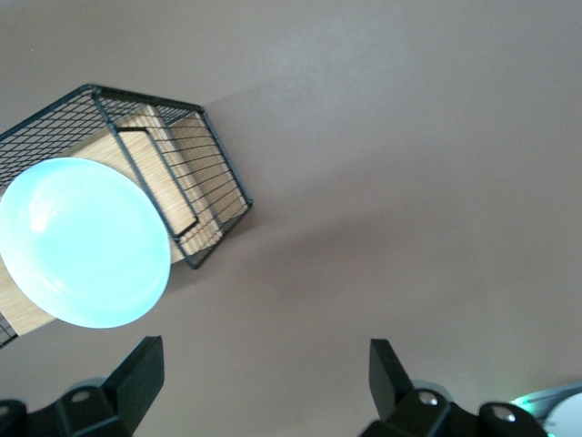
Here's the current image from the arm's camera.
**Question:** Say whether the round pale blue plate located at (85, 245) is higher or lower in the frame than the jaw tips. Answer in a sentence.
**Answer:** In the frame, the round pale blue plate located at (85, 245) appears higher than the jaw tips.

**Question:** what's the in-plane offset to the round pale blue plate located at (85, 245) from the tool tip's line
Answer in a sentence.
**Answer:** Correction is 0.207 m left and 0.009 m up.

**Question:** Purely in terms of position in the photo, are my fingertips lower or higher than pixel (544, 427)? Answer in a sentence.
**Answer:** The fingertips are higher in the photo.

